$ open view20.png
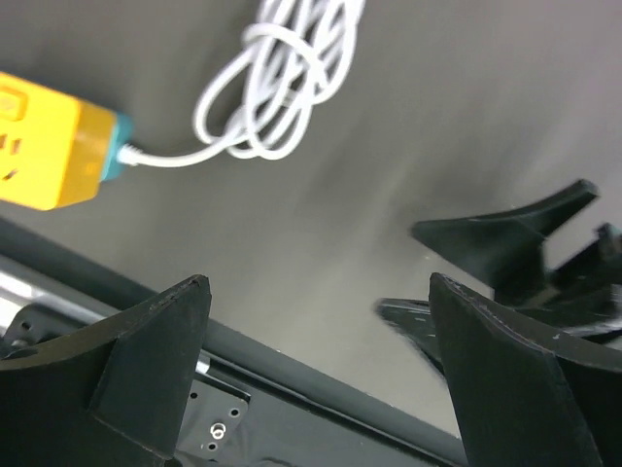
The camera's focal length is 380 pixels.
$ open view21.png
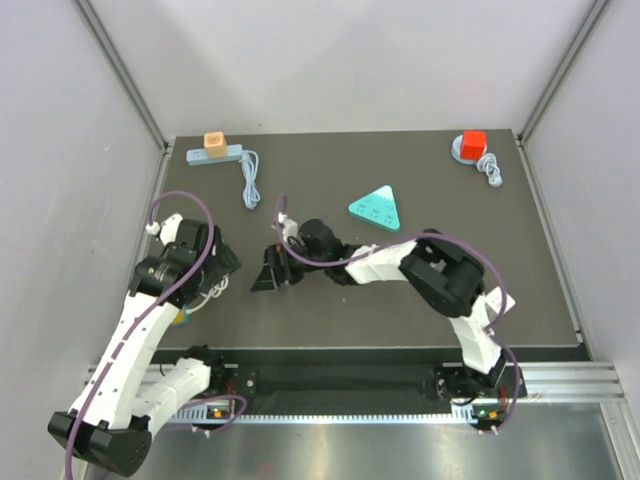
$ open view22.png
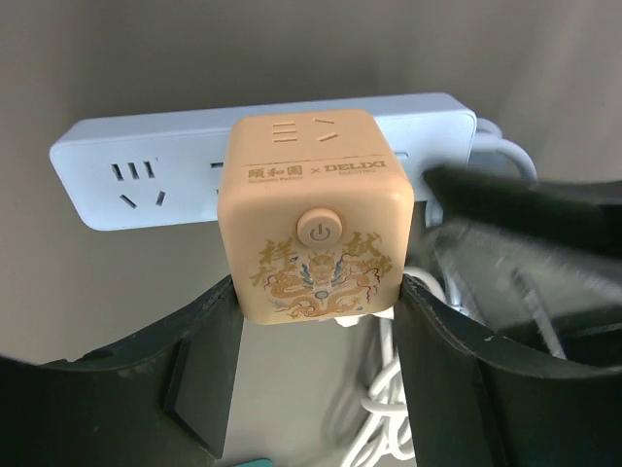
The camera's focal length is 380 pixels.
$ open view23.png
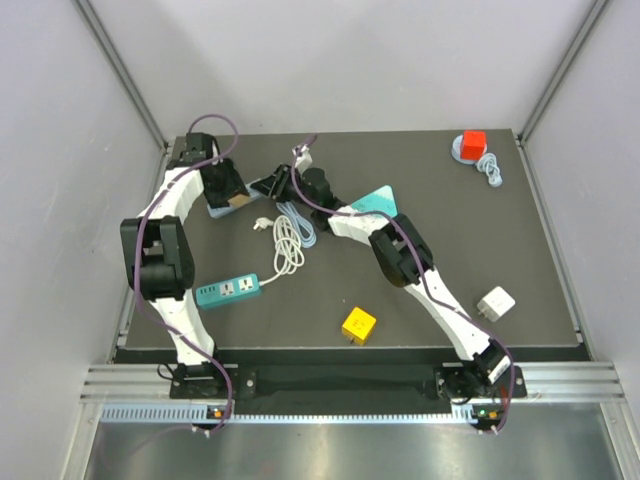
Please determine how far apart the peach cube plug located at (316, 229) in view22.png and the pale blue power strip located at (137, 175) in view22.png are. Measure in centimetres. 9.5
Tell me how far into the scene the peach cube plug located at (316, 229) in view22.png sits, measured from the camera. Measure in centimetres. 11.1
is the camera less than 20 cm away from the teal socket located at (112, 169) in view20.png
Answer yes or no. No
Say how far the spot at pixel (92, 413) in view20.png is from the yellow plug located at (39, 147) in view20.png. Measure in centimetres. 17.3
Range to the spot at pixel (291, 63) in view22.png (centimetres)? 19.6
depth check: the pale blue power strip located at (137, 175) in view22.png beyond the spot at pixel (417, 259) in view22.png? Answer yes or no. No
